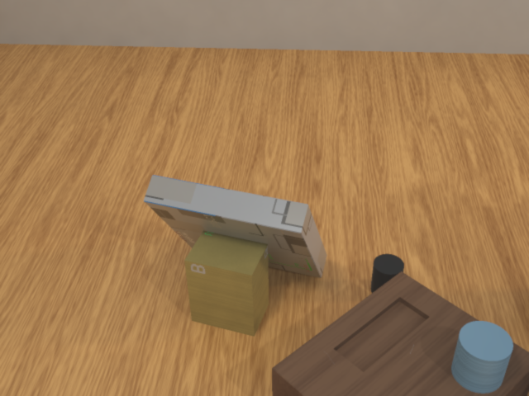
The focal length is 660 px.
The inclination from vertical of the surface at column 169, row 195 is 57°.
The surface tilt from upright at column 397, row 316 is 90°.
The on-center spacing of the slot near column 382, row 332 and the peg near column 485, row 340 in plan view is 5.6 cm.
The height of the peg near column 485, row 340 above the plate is 2.6 cm.
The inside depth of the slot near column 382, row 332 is 0.4 cm.
